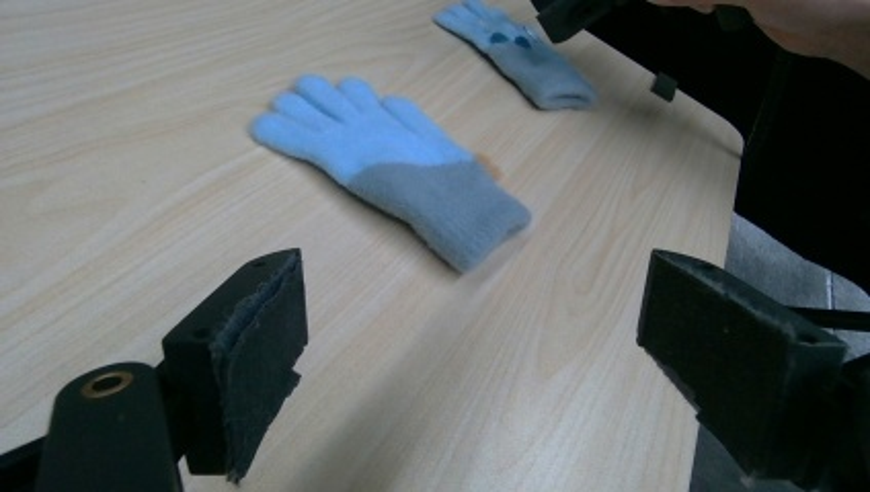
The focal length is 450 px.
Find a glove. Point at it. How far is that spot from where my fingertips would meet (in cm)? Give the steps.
Where the fingertips would meet: at (473, 275), depth ≈ 11.4 cm
Glove: at (364, 136), depth ≈ 21.4 cm
Forward = object depth - fingertip depth = 21.4 - 11.4 = 10.0 cm
Right of the fingertips ≈ -4.4 cm
Down from the fingertips ≈ -6.0 cm
Straight-line distance = √(forward² + right² + down²) = √(10.0² + (-4.4)² + (-6.0)²) = 12.5 cm
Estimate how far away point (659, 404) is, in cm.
18.5
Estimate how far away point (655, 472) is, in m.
0.166
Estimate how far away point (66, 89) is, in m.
0.187
